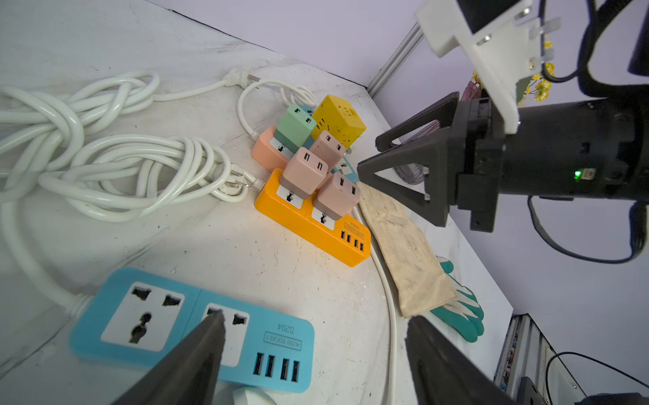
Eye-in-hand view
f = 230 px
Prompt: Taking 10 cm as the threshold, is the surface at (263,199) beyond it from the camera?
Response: yes

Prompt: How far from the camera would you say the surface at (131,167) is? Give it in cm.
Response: Estimated at 21.3 cm.

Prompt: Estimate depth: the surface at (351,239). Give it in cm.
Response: 29.7 cm.

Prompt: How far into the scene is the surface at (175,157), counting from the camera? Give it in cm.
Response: 22.3 cm or so.

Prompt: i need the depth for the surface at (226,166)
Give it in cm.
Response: 23.6 cm.

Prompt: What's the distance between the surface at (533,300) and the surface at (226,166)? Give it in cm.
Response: Around 73.7 cm.

